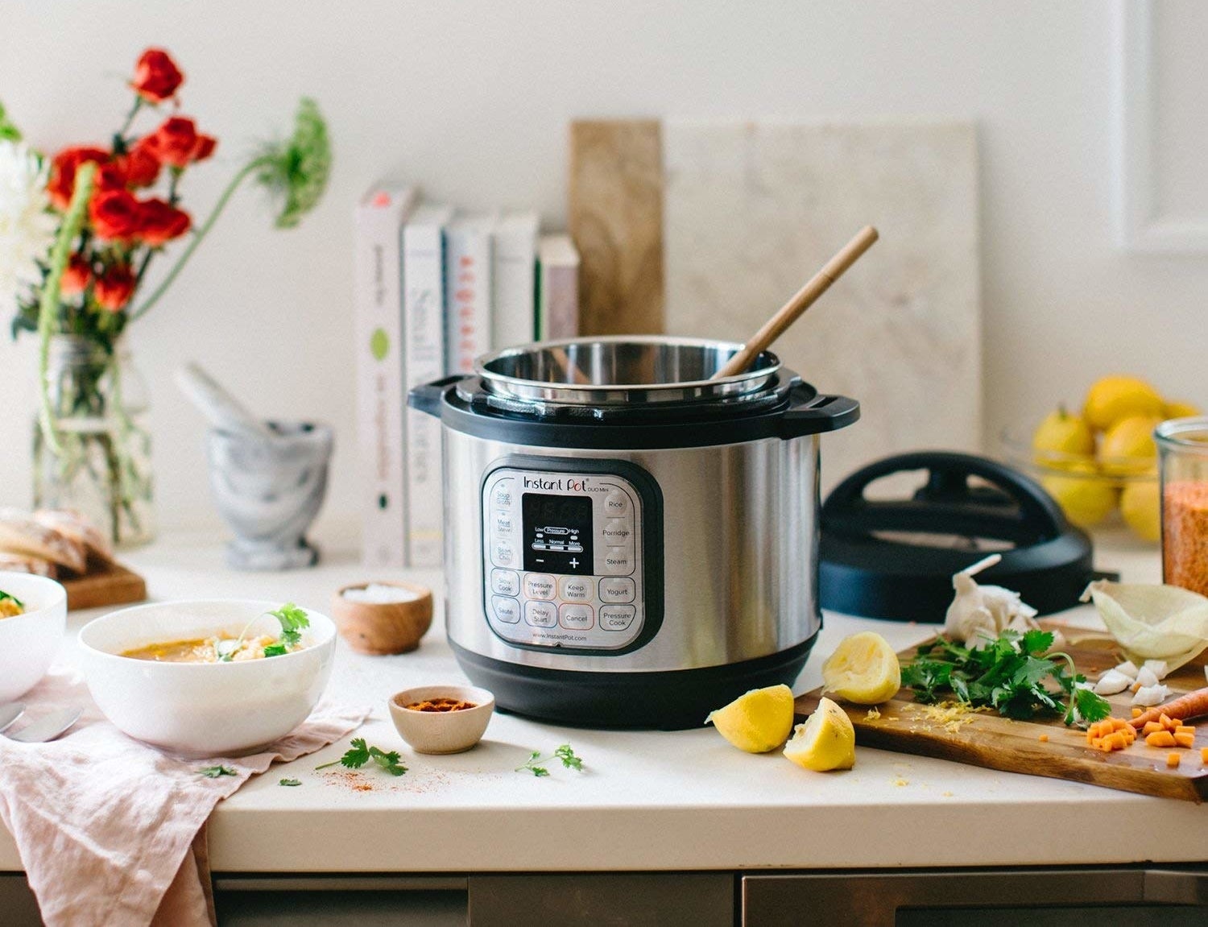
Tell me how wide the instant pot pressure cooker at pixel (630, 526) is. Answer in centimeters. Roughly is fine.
The instant pot pressure cooker at pixel (630, 526): about 26 cm.
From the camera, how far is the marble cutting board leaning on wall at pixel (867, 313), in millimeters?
I'd estimate 2021 mm.
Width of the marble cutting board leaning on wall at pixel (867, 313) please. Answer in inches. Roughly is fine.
Maybe 11 in.
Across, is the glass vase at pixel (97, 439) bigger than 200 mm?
No.
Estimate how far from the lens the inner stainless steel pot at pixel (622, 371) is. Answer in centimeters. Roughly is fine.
Its depth is about 165 cm.
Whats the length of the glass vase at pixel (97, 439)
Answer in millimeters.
around 187 mm
